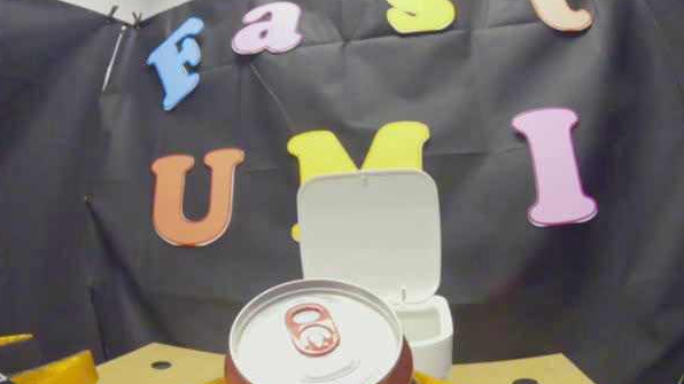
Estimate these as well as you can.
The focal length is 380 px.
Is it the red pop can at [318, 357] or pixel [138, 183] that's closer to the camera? The red pop can at [318, 357]
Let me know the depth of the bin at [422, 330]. About 444 mm
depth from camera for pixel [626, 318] About 638 mm
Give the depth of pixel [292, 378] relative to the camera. About 93 mm
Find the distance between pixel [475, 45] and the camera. About 837 mm
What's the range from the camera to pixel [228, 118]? About 983 mm
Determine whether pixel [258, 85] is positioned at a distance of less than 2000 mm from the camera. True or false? True
